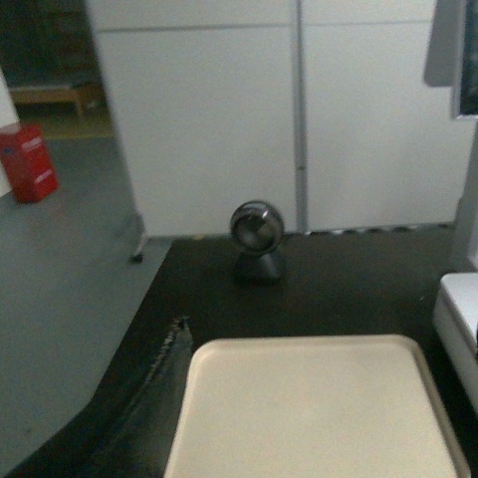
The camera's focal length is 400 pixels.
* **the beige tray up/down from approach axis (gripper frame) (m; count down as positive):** +0.328
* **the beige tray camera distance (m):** 0.466
